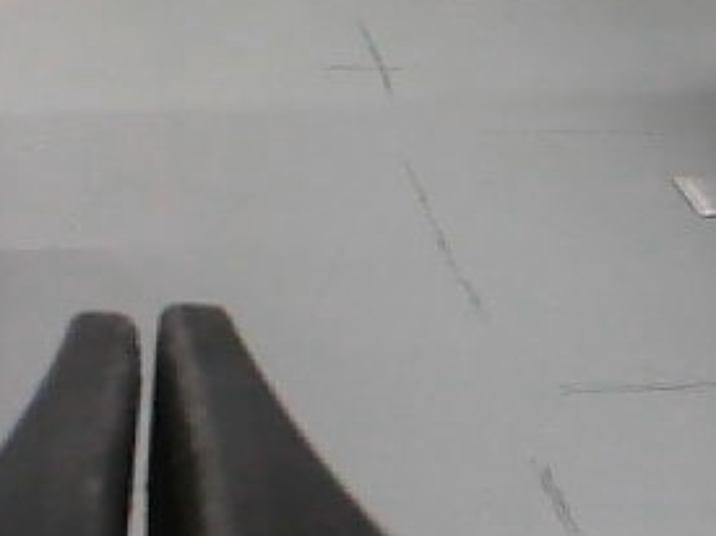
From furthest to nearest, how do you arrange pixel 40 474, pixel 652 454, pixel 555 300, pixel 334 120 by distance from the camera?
pixel 334 120 → pixel 555 300 → pixel 652 454 → pixel 40 474

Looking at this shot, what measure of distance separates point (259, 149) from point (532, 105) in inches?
21.21

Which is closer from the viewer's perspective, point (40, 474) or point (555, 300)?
point (40, 474)

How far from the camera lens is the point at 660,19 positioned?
2804mm

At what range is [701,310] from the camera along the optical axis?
187.3 centimetres

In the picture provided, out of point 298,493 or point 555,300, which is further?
point 555,300

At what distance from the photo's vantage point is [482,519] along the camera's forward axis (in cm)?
149.4

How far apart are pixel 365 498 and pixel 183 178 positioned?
0.755 m

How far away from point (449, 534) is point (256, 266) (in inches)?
21.38

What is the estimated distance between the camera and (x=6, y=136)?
2.162 metres

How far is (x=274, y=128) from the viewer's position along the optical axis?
2247 millimetres

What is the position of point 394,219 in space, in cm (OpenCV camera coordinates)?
(5.6, -7.4, 201.0)

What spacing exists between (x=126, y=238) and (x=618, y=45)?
1216 mm

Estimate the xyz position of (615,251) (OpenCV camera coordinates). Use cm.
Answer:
(37.1, -3.0, 198.4)

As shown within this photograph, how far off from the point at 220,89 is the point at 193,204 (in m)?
0.437

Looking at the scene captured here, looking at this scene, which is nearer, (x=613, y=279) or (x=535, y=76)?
(x=613, y=279)

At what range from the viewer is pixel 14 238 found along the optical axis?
6.172ft

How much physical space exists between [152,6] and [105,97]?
477 mm

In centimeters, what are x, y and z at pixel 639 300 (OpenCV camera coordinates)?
(37.9, 3.8, 187.9)

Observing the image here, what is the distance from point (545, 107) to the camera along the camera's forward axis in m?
2.392

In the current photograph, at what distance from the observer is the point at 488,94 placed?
242.2 cm

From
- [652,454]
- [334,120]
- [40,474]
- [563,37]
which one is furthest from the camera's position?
[563,37]

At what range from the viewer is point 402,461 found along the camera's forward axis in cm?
155.4
